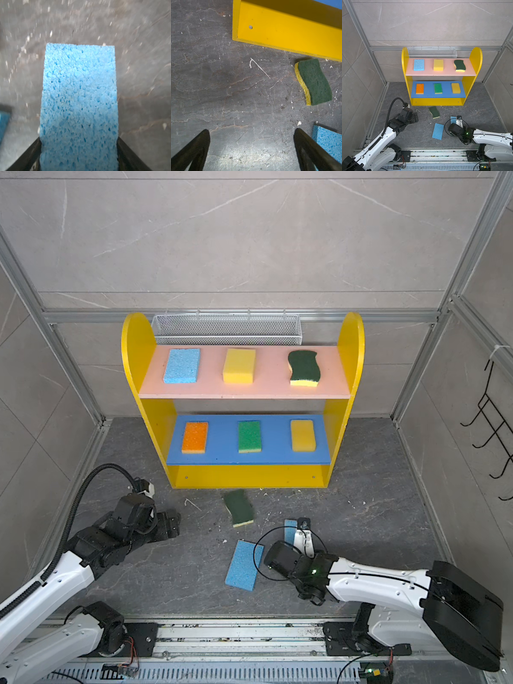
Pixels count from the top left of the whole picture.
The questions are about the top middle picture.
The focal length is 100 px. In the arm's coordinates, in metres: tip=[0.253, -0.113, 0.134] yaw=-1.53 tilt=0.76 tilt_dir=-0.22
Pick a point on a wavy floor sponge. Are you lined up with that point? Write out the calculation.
Wavy floor sponge: pixel (314, 82)
Where the gripper would land if it went straight down: (239, 121)
Error right in the picture ≈ 0.186 m
Error up in the picture ≈ 0.086 m
Picture right, in the arm's axes = (cos(yaw), sin(yaw)) = (cos(-1.53), sin(-1.53)) = (0.041, -0.999)
Picture up, in the arm's axes = (-sin(yaw), cos(yaw)) = (0.999, 0.041)
Move = error right · picture right + error up · picture up = 0.186 · (0.041, -0.999) + 0.086 · (0.999, 0.041) = (0.094, -0.182) m
Goal = tip + move = (0.253, -0.113) + (0.094, -0.182) = (0.347, -0.295) m
Distance to move = √(0.094² + (-0.182)²) = 0.205 m
Lined up (within 0.02 m)? 0.205 ≥ 0.02, so no
